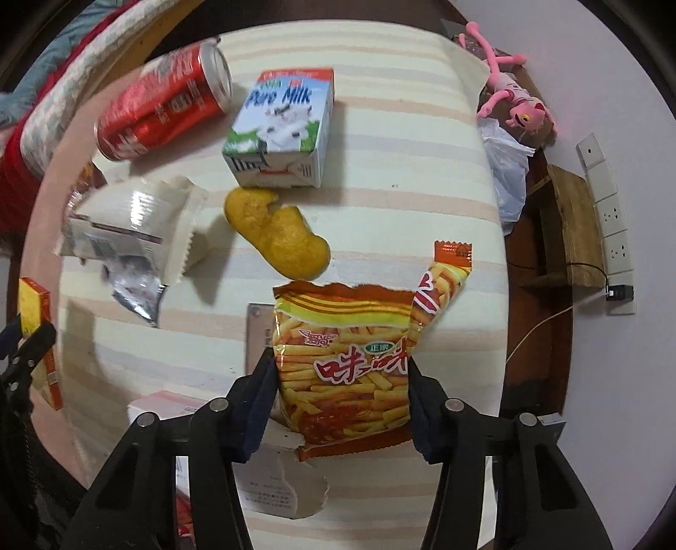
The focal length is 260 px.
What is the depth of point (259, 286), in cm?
13.1
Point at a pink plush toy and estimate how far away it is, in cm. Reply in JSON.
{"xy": [527, 108], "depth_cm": 37.5}
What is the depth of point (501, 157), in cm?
45.0
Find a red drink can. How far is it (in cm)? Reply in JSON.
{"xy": [181, 88], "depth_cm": 9.7}
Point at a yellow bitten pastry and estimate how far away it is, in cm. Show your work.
Pixel: (280, 235)
Edge pixels: (258, 250), (298, 209)
Apparent size = √((298 − 258)² + (250 − 209)²) = 57 px
True size ≈ 2.9 cm
Distance from the camera = focal length × true size ÷ apparent size = 260 × 2.9 ÷ 57 = 13.2 cm
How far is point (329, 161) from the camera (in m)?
0.138
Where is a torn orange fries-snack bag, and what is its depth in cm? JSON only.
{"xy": [343, 344], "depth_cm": 10.1}
